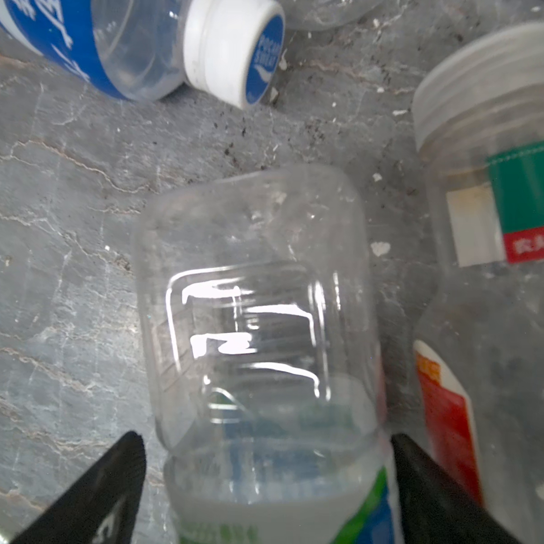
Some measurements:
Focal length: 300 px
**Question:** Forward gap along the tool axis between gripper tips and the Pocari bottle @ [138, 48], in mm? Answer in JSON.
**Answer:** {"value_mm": 46}

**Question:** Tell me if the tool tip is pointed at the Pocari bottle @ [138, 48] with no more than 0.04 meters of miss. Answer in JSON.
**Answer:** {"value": false}

